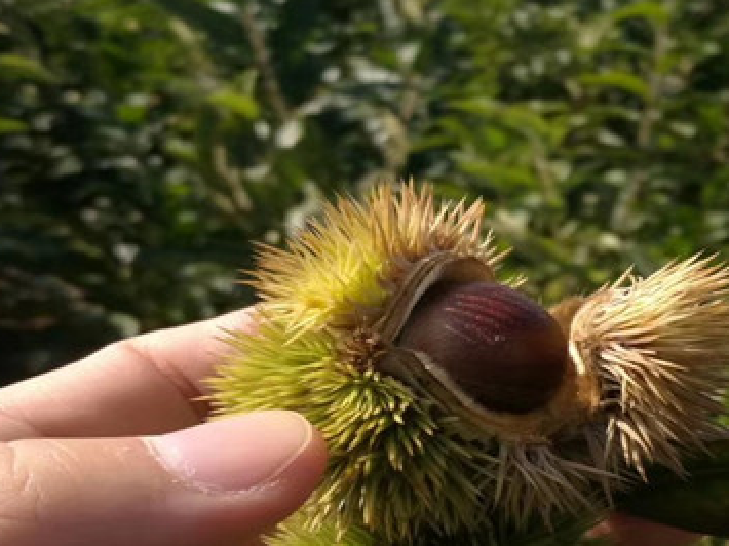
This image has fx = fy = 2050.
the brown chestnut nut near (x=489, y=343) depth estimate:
0.238 m.
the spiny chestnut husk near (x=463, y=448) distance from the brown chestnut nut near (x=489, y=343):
0.013 m.
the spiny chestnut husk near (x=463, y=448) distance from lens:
0.238 m.
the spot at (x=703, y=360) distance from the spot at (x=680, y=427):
0.008 m.
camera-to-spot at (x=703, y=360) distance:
0.240 m.
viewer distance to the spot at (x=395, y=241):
0.248 m.
